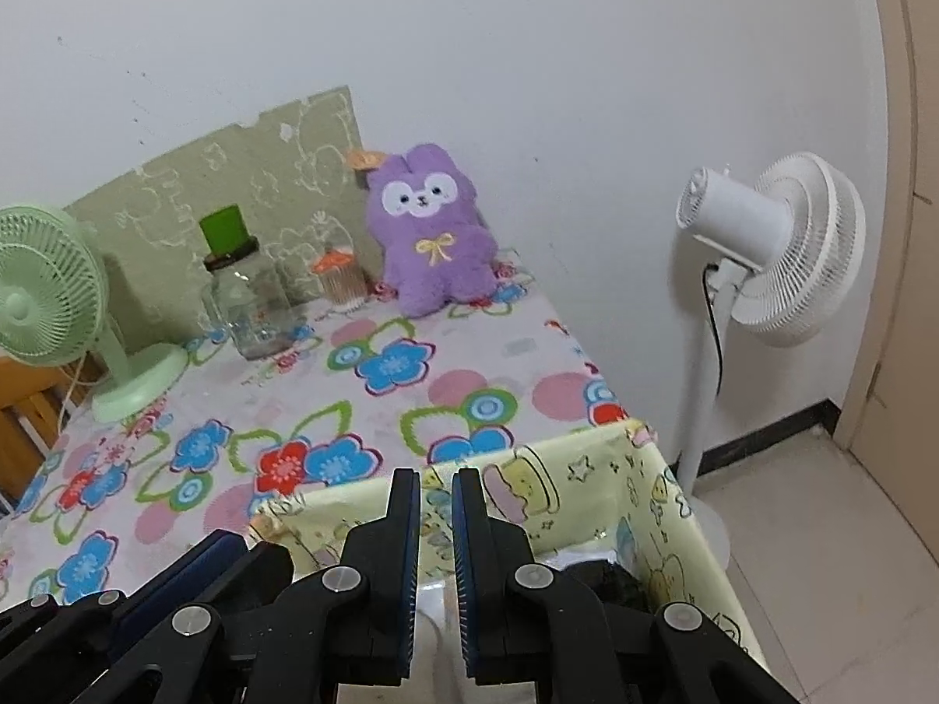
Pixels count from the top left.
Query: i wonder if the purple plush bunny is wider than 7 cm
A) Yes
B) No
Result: A)
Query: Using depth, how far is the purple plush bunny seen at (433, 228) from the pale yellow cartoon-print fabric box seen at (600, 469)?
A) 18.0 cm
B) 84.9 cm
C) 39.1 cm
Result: C)
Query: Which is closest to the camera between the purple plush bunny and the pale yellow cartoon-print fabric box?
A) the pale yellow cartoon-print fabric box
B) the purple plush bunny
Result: A)
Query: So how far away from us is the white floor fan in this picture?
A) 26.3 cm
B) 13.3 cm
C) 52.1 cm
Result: C)
